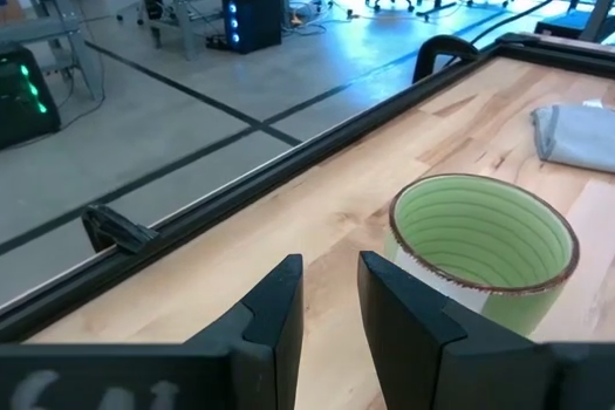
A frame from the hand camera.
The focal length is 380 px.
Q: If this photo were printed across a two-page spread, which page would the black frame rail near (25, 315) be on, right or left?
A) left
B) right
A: A)
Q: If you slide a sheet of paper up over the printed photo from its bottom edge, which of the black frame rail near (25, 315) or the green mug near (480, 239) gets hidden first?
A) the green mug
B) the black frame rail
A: B)
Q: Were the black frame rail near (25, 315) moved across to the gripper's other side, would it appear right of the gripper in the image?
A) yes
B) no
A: A)
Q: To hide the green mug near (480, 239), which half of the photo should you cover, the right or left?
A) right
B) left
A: A)
